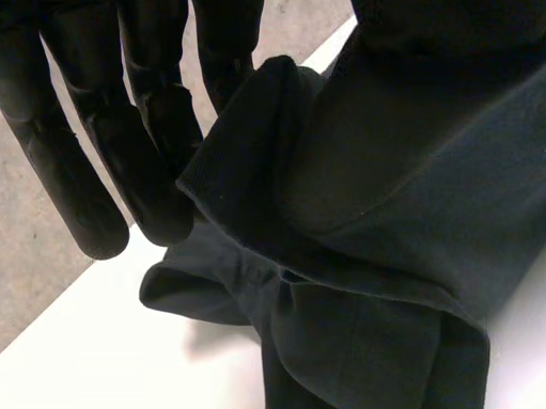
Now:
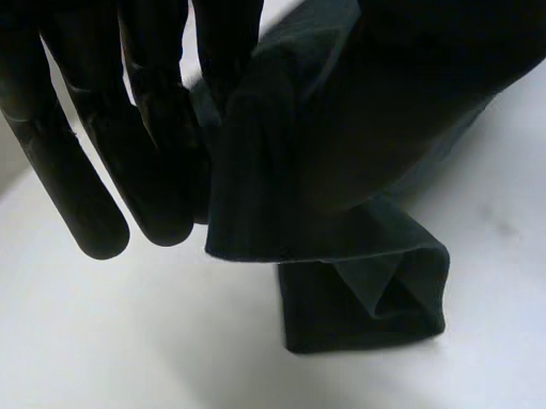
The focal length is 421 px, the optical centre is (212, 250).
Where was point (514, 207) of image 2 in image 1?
out of view
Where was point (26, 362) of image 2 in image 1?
out of view
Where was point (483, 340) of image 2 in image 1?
out of view
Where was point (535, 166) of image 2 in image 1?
out of view
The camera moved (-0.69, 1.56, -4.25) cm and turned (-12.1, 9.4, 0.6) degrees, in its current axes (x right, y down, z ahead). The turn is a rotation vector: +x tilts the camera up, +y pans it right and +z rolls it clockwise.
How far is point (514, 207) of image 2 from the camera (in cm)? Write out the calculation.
Match in image 1: out of view, so can't triangulate
Depth by eye: about 23.2 cm
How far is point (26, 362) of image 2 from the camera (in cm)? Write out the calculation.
Match in image 1: out of view, so can't triangulate
Depth by eye: about 38.6 cm
